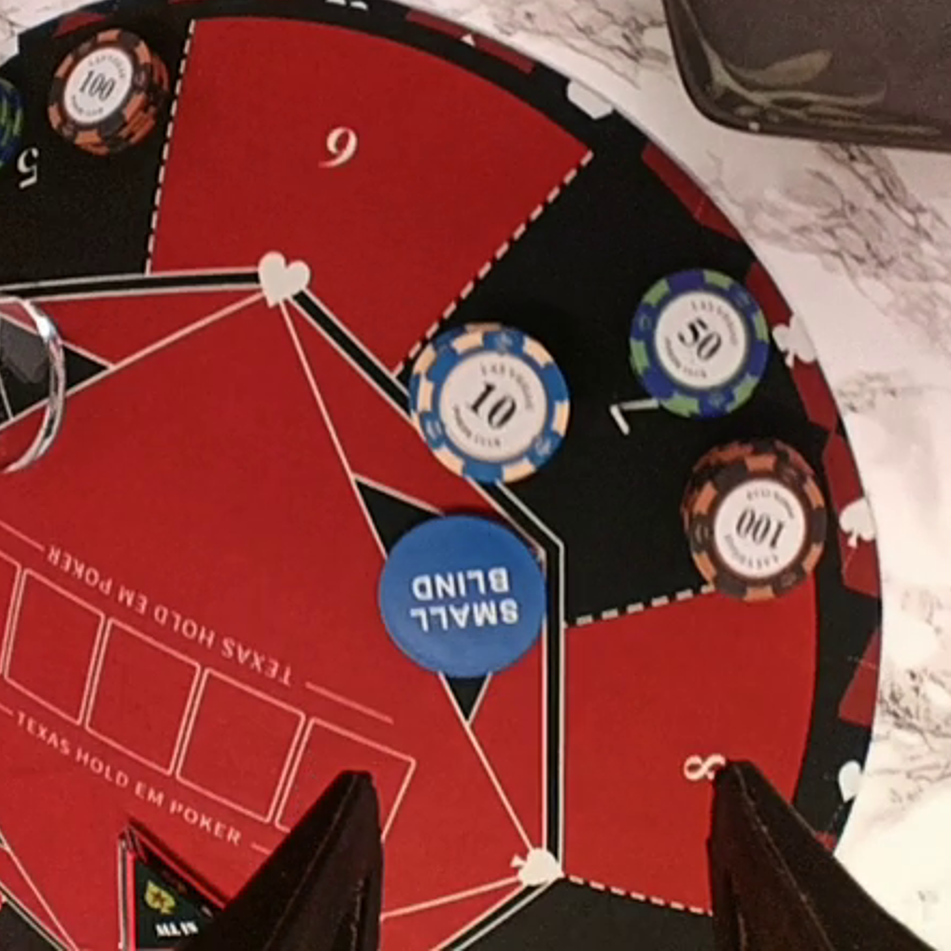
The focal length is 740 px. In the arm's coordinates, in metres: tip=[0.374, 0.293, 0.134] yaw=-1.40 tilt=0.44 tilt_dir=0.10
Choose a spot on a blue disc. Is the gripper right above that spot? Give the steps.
Blue disc: at (463, 590)
Spot straight below the gripper: (529, 605)
Error right in the picture ≈ -0.020 m
Error up in the picture ≈ 0.004 m
Picture right, in the arm's axes = (cos(yaw), sin(yaw)) = (cos(-1.40), sin(-1.40)) = (0.170, -0.985)
Picture up, in the arm's axes = (-sin(yaw), cos(yaw)) = (0.985, 0.170)
Move = error right × picture right + error up × picture up = -0.020 × (0.170, -0.985) + 0.004 × (0.985, 0.170) = (0.001, 0.020) m
Target = tip + move = (0.374, 0.293) + (0.001, 0.020) = (0.375, 0.313) m
Distance to move = √(0.001² + 0.020²) = 0.02002 m
Lined up (within 0.02 m)? 0.02002 ≥ 0.02, so no
